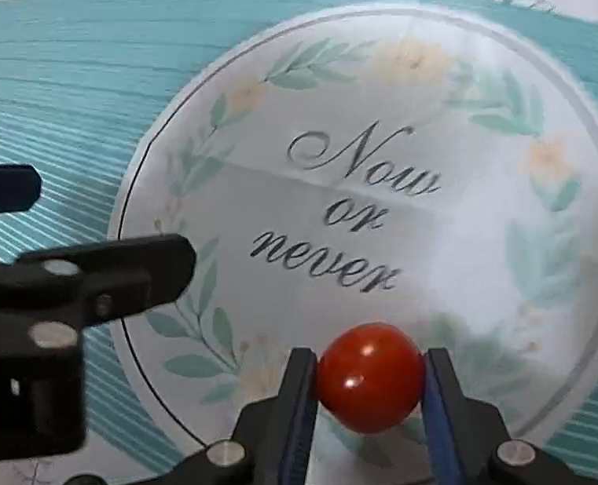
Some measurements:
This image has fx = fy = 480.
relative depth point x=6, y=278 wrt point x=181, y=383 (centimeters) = -9
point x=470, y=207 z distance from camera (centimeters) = 15
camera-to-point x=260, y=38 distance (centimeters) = 21
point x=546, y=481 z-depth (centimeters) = 6
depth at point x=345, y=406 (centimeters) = 11
